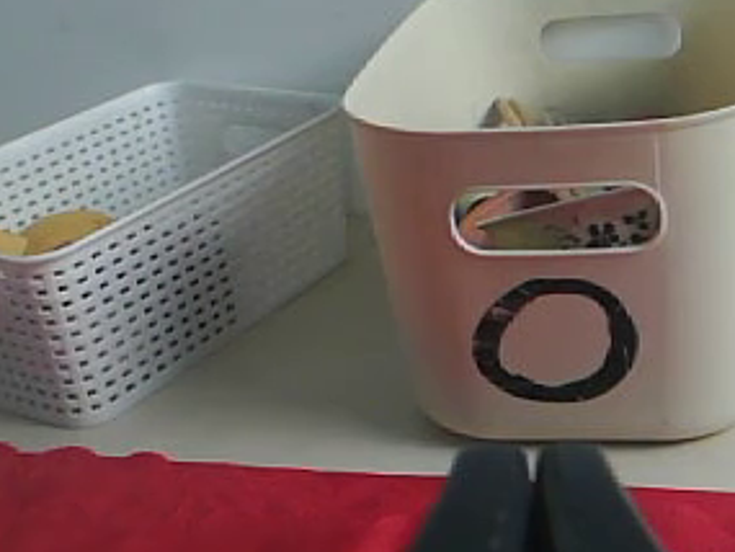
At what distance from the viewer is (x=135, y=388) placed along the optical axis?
0.61 metres

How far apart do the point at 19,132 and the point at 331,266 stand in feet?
0.82

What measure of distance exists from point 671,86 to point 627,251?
232mm

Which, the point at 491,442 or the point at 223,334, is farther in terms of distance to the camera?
the point at 223,334

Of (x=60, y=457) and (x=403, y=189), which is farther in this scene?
(x=60, y=457)

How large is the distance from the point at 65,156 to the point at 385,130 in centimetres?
30.9

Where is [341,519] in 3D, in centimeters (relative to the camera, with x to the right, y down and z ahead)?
(-0.9, 9.1, 49.0)

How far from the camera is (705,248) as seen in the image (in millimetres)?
464

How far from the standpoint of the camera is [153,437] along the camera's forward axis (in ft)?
1.91

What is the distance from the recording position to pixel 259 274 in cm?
65.9

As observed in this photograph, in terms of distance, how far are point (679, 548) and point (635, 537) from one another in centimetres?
35.8

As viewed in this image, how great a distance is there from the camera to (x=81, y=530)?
0.52 metres

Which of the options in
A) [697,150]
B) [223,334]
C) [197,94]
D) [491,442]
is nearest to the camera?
[697,150]

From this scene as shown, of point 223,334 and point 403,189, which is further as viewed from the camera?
point 223,334

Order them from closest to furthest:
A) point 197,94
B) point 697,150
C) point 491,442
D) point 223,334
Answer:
point 697,150, point 491,442, point 223,334, point 197,94

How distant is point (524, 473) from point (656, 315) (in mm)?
382

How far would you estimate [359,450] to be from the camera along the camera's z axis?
1.793ft

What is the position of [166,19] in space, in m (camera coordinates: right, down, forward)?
(-0.118, -0.152, 0.761)

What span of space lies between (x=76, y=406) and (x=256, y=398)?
0.08 meters

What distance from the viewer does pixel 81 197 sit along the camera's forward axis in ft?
2.42

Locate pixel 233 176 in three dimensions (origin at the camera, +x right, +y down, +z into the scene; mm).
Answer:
(-64, -48, 625)

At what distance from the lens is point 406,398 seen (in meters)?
0.58

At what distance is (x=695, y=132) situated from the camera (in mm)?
435
